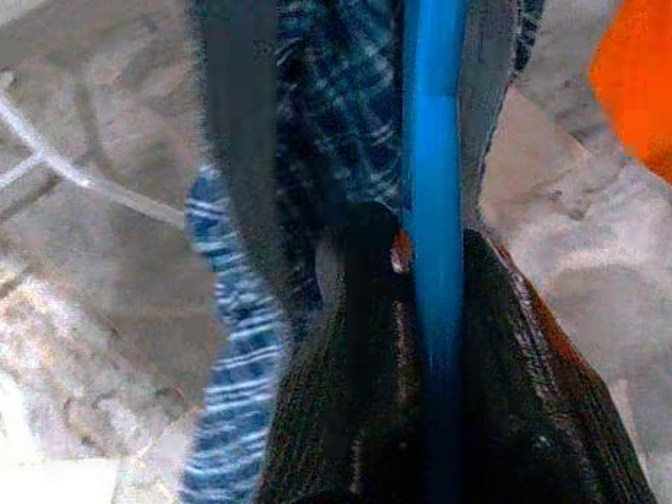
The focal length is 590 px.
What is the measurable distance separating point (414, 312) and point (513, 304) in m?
0.011

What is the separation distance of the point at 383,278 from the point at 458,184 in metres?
0.015

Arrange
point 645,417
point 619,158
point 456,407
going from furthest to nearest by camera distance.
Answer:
point 619,158 → point 645,417 → point 456,407

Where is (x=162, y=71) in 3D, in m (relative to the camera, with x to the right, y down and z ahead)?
(-0.313, -0.327, 1.078)

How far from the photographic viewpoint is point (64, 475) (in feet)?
2.339

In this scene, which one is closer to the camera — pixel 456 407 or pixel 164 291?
pixel 456 407

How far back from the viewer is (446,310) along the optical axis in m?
0.066

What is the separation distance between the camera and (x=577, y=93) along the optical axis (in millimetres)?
990

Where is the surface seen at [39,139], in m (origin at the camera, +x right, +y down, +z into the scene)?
(-0.400, -0.152, 0.815)

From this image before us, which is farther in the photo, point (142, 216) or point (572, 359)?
point (142, 216)

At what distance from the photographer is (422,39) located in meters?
0.070

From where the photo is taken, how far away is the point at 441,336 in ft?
0.215

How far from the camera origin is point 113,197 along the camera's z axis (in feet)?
2.874

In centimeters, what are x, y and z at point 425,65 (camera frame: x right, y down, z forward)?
(1.1, -2.3, 7.1)

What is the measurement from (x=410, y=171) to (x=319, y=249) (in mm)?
22

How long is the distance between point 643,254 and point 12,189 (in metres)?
0.968

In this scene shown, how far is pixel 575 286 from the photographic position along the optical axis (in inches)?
31.11

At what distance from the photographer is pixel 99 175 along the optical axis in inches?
37.25

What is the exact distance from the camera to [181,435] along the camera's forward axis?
723 millimetres

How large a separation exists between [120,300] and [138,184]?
19.6 centimetres

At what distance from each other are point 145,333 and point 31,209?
31.0 centimetres

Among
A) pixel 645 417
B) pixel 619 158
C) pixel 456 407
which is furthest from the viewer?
pixel 619 158

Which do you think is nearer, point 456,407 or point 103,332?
point 456,407
